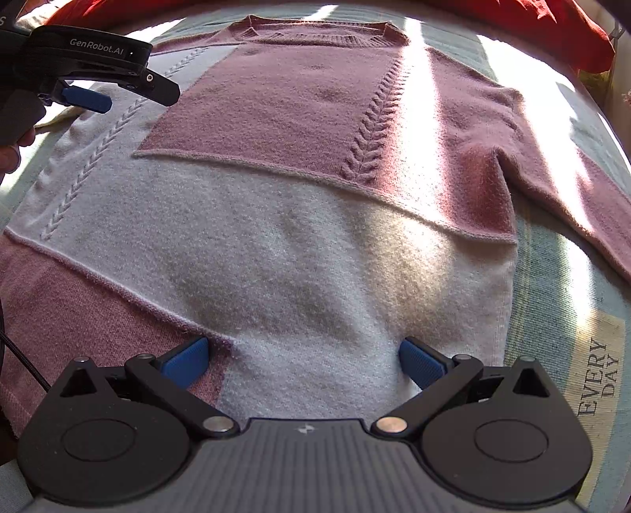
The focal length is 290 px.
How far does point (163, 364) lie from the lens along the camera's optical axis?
91 mm

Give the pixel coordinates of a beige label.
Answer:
[599, 367]

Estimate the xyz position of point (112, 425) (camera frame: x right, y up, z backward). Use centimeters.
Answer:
(-4.3, -3.4, -4.8)

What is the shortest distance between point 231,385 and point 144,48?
0.609 ft

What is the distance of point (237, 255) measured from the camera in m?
0.153

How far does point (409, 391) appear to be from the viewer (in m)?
0.125

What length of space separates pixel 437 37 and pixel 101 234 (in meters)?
0.466

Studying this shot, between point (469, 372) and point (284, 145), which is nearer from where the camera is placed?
point (469, 372)

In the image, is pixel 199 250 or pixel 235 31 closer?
pixel 199 250

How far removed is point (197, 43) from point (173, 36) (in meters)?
0.115

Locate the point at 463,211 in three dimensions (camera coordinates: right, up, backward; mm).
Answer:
(99, 38, -162)

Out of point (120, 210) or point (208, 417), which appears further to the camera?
point (120, 210)

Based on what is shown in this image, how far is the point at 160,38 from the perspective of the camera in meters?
0.345

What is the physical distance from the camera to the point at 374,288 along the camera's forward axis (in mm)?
145

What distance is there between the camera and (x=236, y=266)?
0.151 metres

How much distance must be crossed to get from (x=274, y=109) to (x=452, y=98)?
0.158 metres

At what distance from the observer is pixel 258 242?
6.13 inches

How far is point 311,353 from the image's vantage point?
13.5 cm
